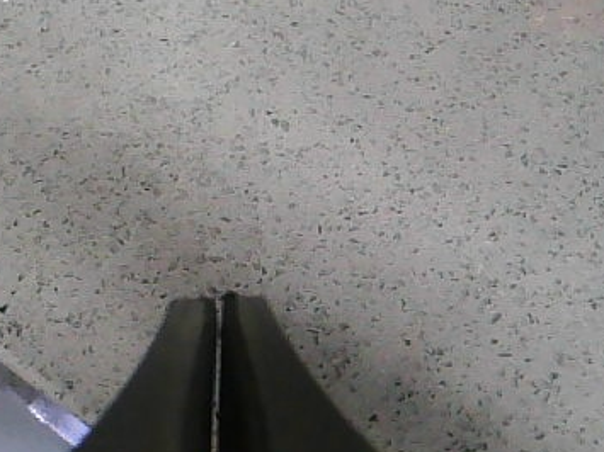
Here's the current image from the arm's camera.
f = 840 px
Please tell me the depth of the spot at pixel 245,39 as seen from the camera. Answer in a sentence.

Measured from the camera, the spot at pixel 245,39 is 308 millimetres away.

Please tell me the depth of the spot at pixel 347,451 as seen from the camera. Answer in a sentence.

Measured from the camera, the spot at pixel 347,451 is 79 millimetres away.

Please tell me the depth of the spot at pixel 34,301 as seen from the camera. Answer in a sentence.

Measured from the camera, the spot at pixel 34,301 is 246 millimetres away.

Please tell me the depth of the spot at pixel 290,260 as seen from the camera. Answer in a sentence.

Measured from the camera, the spot at pixel 290,260 is 263 millimetres away.

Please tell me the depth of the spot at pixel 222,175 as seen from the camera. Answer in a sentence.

Measured from the camera, the spot at pixel 222,175 is 276 millimetres away.

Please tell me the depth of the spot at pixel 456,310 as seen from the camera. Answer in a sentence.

Measured from the camera, the spot at pixel 456,310 is 262 millimetres away.

